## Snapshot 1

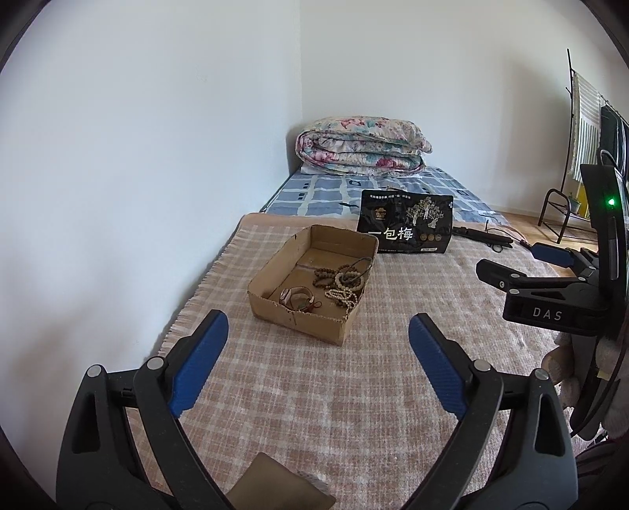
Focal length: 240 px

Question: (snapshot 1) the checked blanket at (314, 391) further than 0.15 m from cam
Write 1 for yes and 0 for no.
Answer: 1

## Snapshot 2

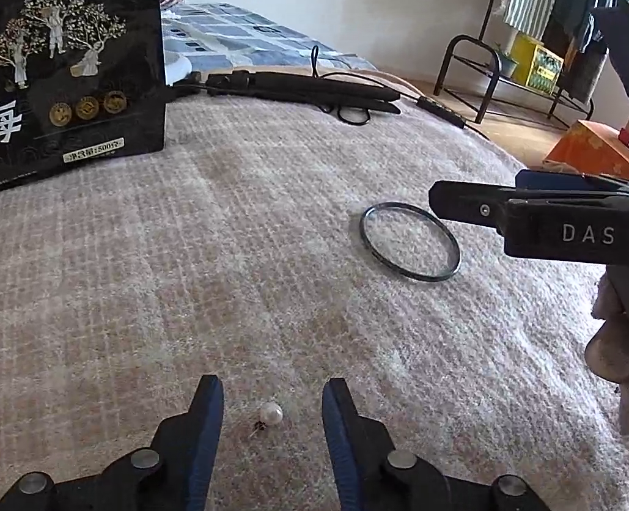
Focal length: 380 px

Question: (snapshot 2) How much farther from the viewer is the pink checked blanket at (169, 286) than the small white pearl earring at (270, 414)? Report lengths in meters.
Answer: 0.039 m

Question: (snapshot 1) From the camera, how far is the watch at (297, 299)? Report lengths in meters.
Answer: 0.434 m

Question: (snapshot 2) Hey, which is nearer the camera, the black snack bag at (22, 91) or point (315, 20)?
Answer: the black snack bag at (22, 91)

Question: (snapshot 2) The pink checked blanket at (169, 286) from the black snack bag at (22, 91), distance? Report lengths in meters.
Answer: 0.179 m

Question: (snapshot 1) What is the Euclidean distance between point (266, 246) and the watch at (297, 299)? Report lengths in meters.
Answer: 0.218 m

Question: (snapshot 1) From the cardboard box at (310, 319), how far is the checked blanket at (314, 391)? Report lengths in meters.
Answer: 0.104 m

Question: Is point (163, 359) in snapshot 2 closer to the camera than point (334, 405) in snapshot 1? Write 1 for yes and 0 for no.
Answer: 1

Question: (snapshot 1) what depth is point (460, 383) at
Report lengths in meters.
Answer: 0.058 m

